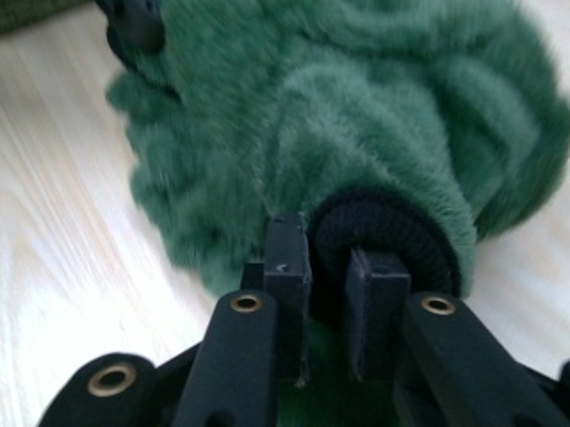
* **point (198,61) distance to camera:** 0.121 m.
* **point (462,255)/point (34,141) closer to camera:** Point (462,255).
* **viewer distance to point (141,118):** 0.191 m.
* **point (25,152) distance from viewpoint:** 0.205 m.
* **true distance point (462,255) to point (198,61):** 0.095 m.
